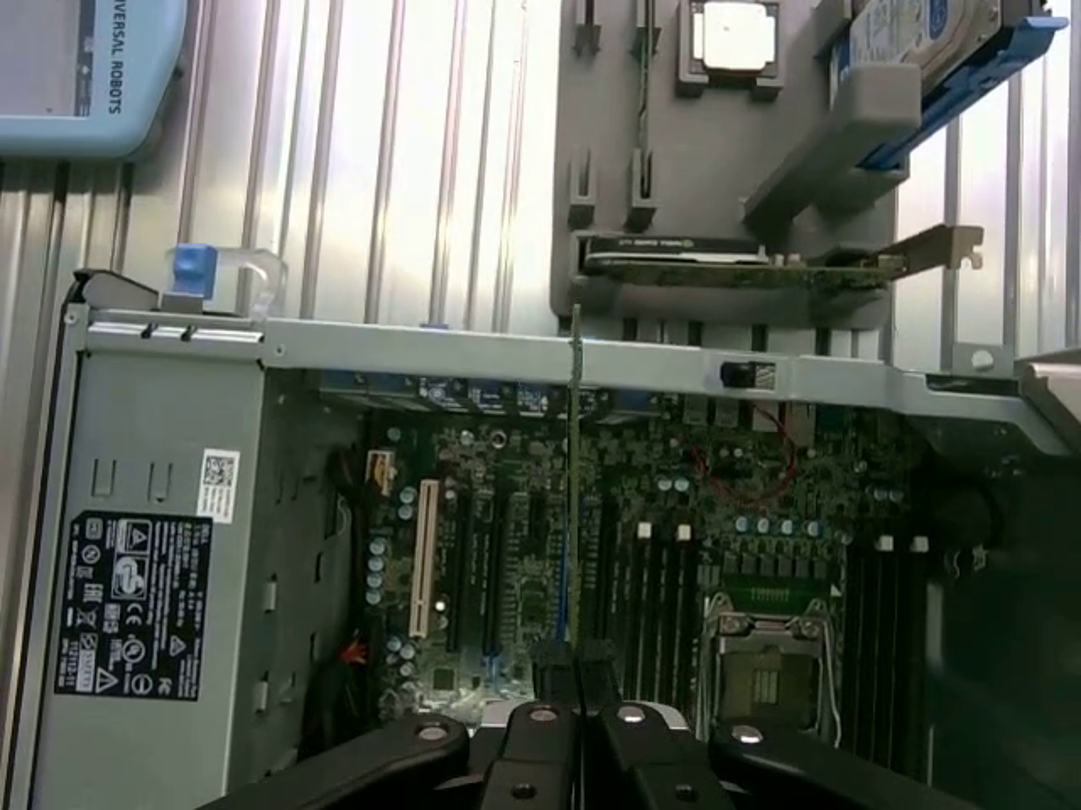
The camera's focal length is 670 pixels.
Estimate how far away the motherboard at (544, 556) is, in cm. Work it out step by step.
Actual span ≈ 27.5 cm
Endpoints: (363, 550), (844, 568)
Span in pixels = √((844 − 363)² + (568 − 550)²) = 481 px
Depth = focal length × actual span / span in pixels = 670 × 27.5 / 481 = 38.3 cm
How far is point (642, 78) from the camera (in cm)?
40.7
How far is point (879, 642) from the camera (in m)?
0.377
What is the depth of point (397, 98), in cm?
41.5
